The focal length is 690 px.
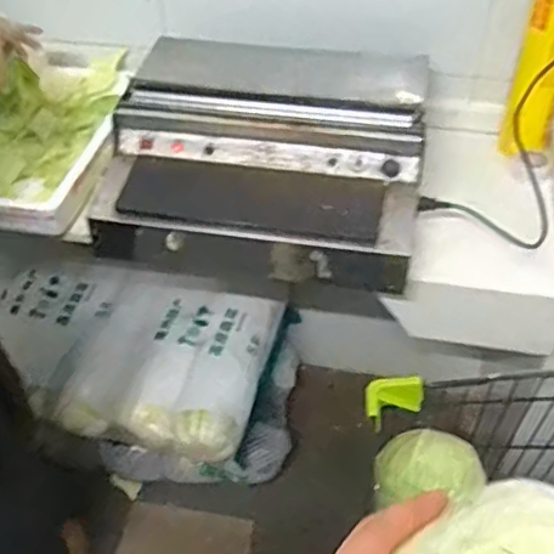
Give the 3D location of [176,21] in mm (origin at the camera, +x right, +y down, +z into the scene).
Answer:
(-199, -507, 1383)

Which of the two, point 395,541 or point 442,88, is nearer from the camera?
point 395,541

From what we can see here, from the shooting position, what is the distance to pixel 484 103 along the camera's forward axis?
134.6 cm

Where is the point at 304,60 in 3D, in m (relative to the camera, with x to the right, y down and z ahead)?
(0.050, -0.394, 1.267)

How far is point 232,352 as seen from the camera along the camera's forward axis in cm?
146.7

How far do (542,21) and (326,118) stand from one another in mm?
371

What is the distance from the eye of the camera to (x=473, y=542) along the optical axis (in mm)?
266

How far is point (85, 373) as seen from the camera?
148.0cm

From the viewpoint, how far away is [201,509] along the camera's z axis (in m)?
1.646

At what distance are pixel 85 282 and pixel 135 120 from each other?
0.628m

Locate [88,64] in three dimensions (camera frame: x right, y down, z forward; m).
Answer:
(-0.383, -0.429, 1.409)

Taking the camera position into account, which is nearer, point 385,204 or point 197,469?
point 385,204

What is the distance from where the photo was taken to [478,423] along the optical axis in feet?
3.209

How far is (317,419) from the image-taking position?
1790 millimetres

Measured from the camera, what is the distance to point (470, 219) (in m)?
1.092

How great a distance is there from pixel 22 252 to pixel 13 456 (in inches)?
18.19

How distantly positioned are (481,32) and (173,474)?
1168 millimetres

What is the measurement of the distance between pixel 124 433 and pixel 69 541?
0.310 meters

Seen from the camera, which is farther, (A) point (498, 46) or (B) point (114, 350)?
(B) point (114, 350)

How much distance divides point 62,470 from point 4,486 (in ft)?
0.407

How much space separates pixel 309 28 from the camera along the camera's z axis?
1401mm

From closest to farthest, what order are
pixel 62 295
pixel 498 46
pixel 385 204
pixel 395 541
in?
1. pixel 395 541
2. pixel 385 204
3. pixel 498 46
4. pixel 62 295

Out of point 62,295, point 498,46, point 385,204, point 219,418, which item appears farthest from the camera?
point 62,295
